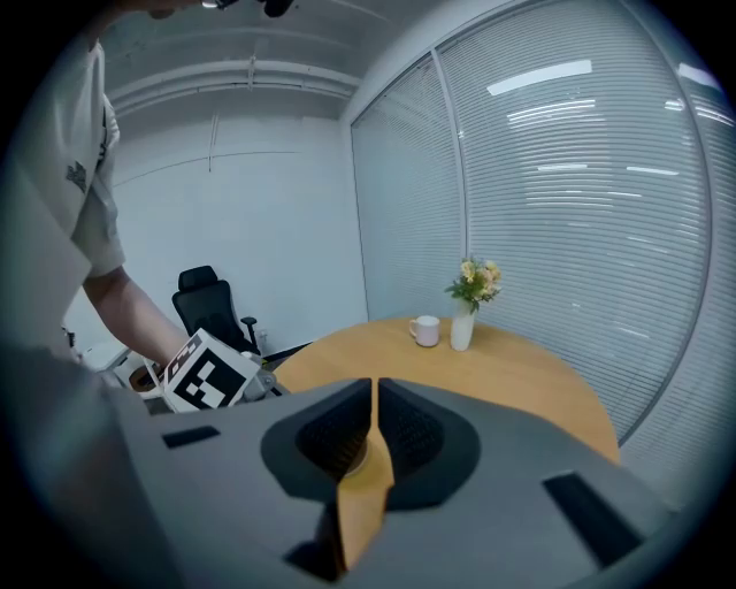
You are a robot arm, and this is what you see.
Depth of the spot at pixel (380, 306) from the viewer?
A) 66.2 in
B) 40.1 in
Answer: A)
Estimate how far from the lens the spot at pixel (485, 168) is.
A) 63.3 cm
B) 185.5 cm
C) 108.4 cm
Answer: A)
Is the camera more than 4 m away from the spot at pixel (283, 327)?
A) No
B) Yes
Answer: A)
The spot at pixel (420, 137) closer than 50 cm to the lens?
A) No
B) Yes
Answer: A)
